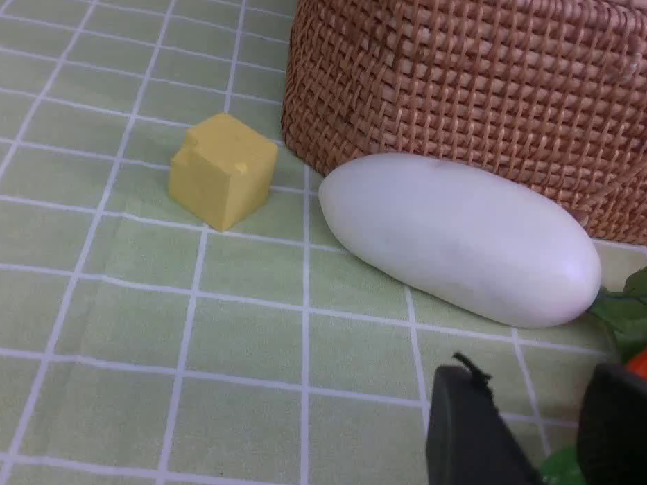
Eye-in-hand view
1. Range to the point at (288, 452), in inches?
It's 8.4 in away.
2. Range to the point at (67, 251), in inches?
It's 9.9 in away.
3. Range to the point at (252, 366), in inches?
It's 9.2 in away.
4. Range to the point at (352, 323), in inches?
It's 10.4 in away.
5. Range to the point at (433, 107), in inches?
It's 11.3 in away.
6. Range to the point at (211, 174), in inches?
It's 10.5 in away.
